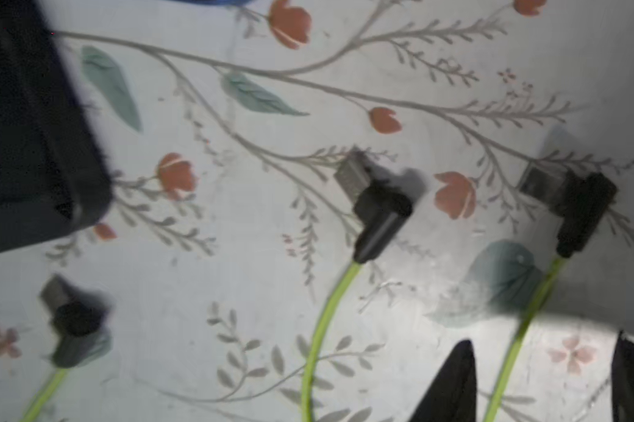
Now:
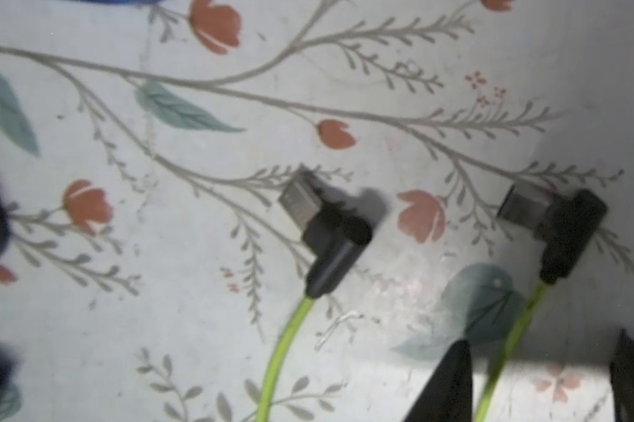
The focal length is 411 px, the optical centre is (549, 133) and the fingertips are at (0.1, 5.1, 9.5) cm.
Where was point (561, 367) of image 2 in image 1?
[575, 340]
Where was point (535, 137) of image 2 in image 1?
[557, 127]
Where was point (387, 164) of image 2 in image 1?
[427, 148]
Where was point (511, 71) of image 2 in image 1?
[538, 68]
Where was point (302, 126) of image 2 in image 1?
[357, 112]
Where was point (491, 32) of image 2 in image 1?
[521, 34]
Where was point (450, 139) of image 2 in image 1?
[482, 127]
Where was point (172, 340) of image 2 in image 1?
[238, 296]
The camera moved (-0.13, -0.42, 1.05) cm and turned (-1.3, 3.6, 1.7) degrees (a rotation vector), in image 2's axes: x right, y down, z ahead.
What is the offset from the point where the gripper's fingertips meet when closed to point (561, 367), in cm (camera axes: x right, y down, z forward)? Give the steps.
Match in image 1: (575, 340)
Lens distortion: small
Without the rotation = (575, 340) rotated by (1.3, -3.6, -1.7) degrees = (555, 327)
Disparity in y = 327 - 367 = -40 px
Pixels from centre = 327 - 133 = 194 px
Depth = (focal length · move down - pixels from centre · move ahead) / disparity = (411 · (-0.42) - 194 · 1.05) / (-40) = (-172.62 - 203.7) / (-40) = -376.32 / (-40) = 9.4 cm
Right of the camera ≈ 0.3 cm
Down from the camera ≈ 5.0 cm
From the fingertips = (right, down, depth) - fingertips = (0.3, 5.0, 9.4) - (0.1, 5.1, 9.5) = (0.2, -0.1, -0.1) cm
Between the fingers? yes
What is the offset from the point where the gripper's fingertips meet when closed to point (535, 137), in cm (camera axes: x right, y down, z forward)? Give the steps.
Match in image 1: (557, 127)
Lens distortion: small
Without the rotation = (557, 127) rotated by (1.3, -3.6, -1.7) degrees = (531, 118)
Disparity in y = 118 - 137 = -19 px
Pixels from centre = 118 - 133 = -15 px
Depth = (focal length · move down - pixels from centre · move ahead) / disparity = (411 · (-0.42) - (-15) · 1.05) / (-19) = (-172.62 - (-15.75)) / (-19) = -156.87 / (-19) = 8.3 cm
Right of the camera = (x - centre x) · depth / focal length = (535 - 549) · 8.3 / 411 = -0.3 cm
Down from the camera = (y - centre y) · depth / focal length = (137 - 133) · 8.3 / 411 = 0.1 cm
From the fingertips = (right, down, depth) - fingertips = (-0.3, 0.1, 8.3) - (0.1, 5.1, 9.5) = (-0.4, -5.0, -1.2) cm
Between the fingers? no
